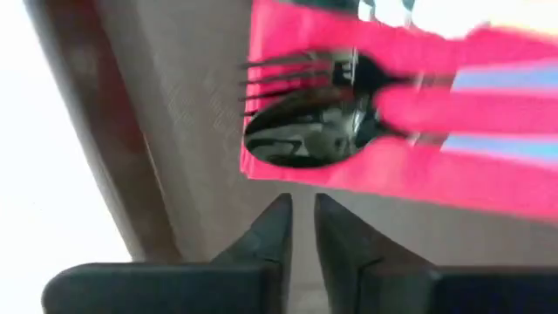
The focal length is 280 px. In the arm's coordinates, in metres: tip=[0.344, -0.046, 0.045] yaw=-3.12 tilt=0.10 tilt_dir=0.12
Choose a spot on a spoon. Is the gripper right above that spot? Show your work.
Spoon: at (300, 139)
Going straight down, the gripper lands at: (308, 178)
Offset right in the picture ~ -0.004 m
Offset up in the picture ~ 0.022 m
Picture right, in the arm's axes = (cos(yaw), sin(yaw)) = (cos(-3.12), sin(-3.12)) = (-1.000, -0.022)
Picture up, in the arm's axes = (-sin(yaw), cos(yaw)) = (0.022, -1.000)
Move = offset right * picture right + offset up * picture up = -0.004 * (-1.000, -0.022) + 0.022 * (0.022, -1.000) = (0.004, -0.022) m
New position = tip + move = (0.344, -0.046) + (0.004, -0.022) = (0.348, -0.068) m
Length of the move = sqrt(0.004**2 + (-0.022)**2) = 0.022 m
Lined up (within 0.02 m)? 0.022 >= 0.02, so no
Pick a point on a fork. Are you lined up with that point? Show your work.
Fork: at (369, 73)
Going straight down, the gripper lands at: (308, 178)
Offset right in the picture ~ 0.024 m
Offset up in the picture ~ 0.048 m
Picture right, in the arm's axes = (cos(yaw), sin(yaw)) = (cos(-3.12), sin(-3.12)) = (-1.000, -0.022)
Picture up, in the arm's axes = (-sin(yaw), cos(yaw)) = (0.022, -1.000)
Move = offset right * picture right + offset up * picture up = 0.024 * (-1.000, -0.022) + 0.048 * (0.022, -1.000) = (-0.023, -0.049) m
New position = tip + move = (0.344, -0.046) + (-0.023, -0.049) = (0.321, -0.095) m
Length of the move = sqrt((-0.023)**2 + (-0.049)**2) = 0.054 m
Lined up (within 0.02 m)? 0.054 >= 0.02, so no
